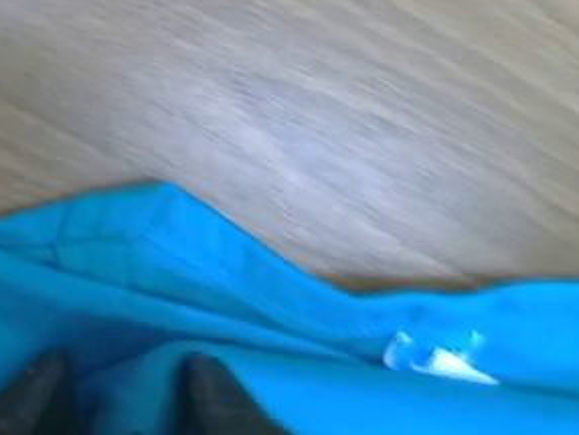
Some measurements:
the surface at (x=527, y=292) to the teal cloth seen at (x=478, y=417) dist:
3.5 cm
